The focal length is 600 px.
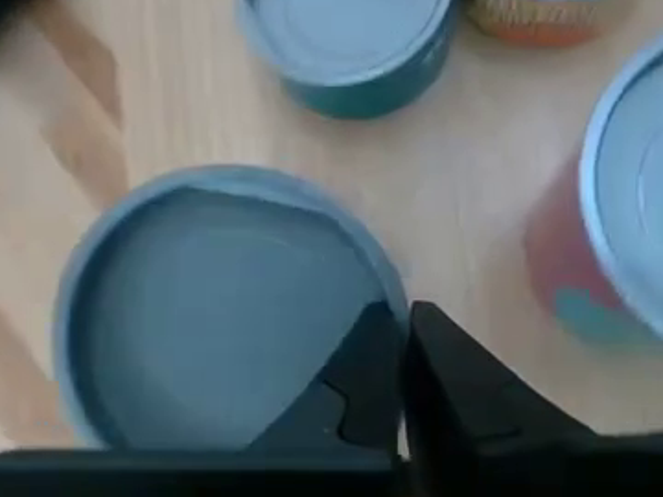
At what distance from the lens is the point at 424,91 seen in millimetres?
182

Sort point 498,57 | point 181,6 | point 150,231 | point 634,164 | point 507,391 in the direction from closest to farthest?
point 507,391, point 634,164, point 150,231, point 498,57, point 181,6

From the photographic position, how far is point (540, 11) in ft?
0.51

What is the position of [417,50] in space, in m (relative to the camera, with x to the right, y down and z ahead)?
(0.023, -0.052, 0.157)

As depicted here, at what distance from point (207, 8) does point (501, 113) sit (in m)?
0.11

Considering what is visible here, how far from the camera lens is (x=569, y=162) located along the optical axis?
0.538 feet

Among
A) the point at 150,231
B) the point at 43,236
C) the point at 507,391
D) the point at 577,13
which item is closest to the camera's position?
the point at 507,391

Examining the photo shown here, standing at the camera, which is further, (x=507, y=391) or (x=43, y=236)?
(x=43, y=236)

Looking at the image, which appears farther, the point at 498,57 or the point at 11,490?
the point at 498,57

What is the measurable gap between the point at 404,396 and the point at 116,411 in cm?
6.3

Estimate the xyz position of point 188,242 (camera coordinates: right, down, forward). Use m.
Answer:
(-0.028, -0.001, 0.120)

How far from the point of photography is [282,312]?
0.12 metres

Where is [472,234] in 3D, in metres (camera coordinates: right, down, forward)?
(0.041, -0.004, 0.173)

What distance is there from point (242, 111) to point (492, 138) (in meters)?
0.08

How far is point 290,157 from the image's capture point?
19.3 centimetres

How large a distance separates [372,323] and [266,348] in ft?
0.10

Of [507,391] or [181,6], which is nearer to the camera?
[507,391]

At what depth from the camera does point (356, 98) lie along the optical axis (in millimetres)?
170

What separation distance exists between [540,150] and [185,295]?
110 mm

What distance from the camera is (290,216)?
117 mm

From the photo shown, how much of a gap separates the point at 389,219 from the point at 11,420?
30.1 cm

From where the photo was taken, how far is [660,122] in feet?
0.32

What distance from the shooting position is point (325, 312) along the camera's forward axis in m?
0.12
